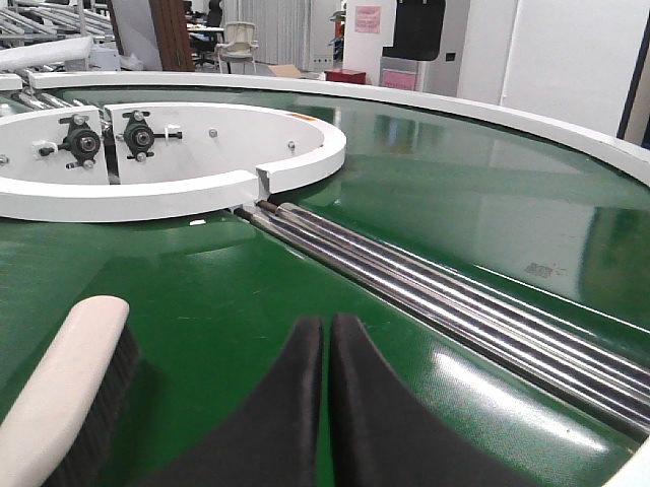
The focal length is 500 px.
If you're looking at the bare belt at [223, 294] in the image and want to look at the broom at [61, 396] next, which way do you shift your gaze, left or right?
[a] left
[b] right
a
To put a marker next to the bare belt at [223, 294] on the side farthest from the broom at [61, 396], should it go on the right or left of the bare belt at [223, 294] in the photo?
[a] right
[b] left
a
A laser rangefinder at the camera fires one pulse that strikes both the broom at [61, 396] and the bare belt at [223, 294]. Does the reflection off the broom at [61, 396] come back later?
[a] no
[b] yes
a
